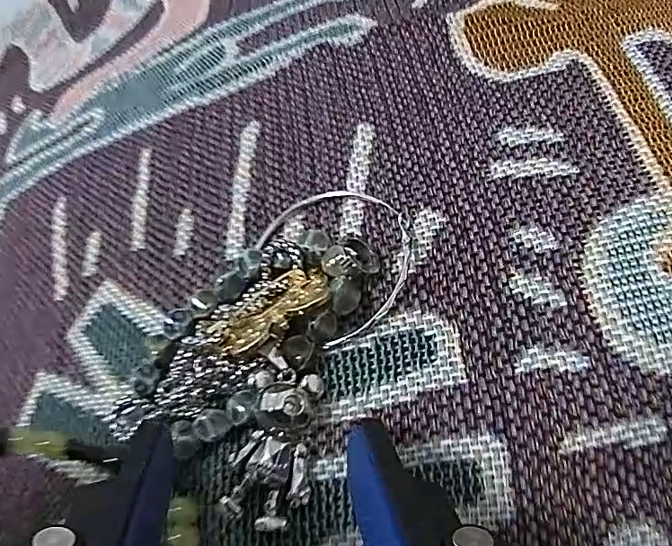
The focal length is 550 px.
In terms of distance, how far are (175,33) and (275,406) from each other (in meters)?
0.228

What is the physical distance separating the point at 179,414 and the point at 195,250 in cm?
6.0

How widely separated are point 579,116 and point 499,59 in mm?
40

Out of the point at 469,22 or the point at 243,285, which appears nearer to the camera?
the point at 243,285

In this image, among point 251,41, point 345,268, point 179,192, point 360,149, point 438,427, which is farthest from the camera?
point 251,41

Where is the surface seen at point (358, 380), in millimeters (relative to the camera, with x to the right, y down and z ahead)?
(6, 27, 138)

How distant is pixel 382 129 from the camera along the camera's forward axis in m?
0.180

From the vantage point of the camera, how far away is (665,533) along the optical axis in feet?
0.309

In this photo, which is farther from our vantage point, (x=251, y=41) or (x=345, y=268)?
(x=251, y=41)

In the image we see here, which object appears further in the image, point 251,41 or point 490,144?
point 251,41

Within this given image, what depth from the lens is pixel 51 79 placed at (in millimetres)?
311

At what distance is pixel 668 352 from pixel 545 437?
0.037 meters

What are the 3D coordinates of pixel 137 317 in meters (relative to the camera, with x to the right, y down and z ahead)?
(-0.065, 0.015, 0.174)

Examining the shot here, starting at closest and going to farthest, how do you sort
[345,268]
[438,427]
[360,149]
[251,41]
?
[438,427] < [345,268] < [360,149] < [251,41]

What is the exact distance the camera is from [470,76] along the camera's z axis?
18.1 centimetres

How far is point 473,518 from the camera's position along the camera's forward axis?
11.1cm

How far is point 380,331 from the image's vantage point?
143 mm

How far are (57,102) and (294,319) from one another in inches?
9.31

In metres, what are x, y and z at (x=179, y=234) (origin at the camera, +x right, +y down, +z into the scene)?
(-0.054, -0.014, 0.188)

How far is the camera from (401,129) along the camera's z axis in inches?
7.01

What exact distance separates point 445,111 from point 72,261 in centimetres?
15.1

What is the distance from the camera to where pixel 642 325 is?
0.393ft

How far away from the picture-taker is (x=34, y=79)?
32.5 centimetres
